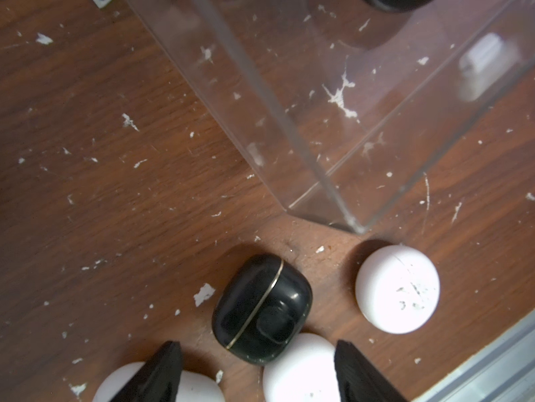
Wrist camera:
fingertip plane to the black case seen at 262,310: 2 cm.
